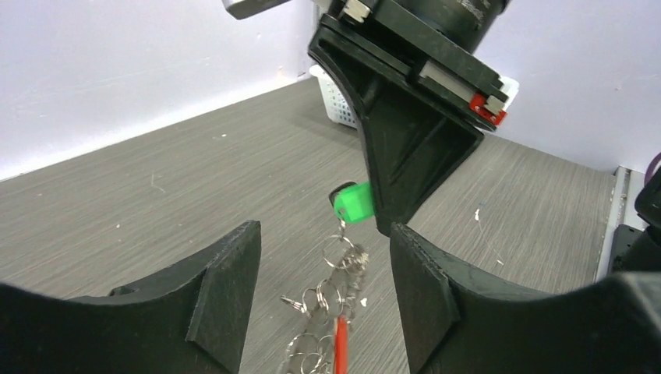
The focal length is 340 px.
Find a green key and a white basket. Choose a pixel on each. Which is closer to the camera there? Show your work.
Green key: at (354, 202), depth ≈ 20.0 cm
White basket: at (338, 111), depth ≈ 66.0 cm
Comparison: 20.0 < 66.0
Closer to the camera: green key
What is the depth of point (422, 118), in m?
0.177
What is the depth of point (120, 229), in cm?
42.0
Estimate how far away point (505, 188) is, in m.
0.542
